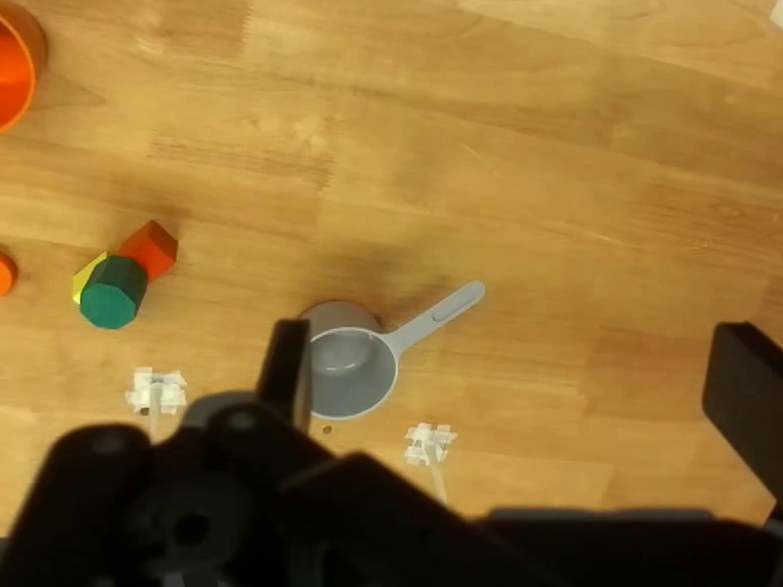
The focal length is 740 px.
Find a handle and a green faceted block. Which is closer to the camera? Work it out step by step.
Handle: at (467, 295), depth ≈ 57.2 cm
Green faceted block: at (119, 279), depth ≈ 50.9 cm
Compare the depths: 50.9 < 57.2
Answer: green faceted block
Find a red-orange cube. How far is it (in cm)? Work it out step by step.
Position in the image: (150, 244)
Edge pixels: (133, 234), (170, 268)
Size in the image = √((170 - 133)² + (268 - 234)²) = 50 px
Actual size ≈ 3.7 cm
Distance = focal length · actual size / size in the image = 740 · 3.7 / 50 = 54.8 cm
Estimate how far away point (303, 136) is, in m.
0.553
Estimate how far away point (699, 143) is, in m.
0.613
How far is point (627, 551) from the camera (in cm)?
8.9
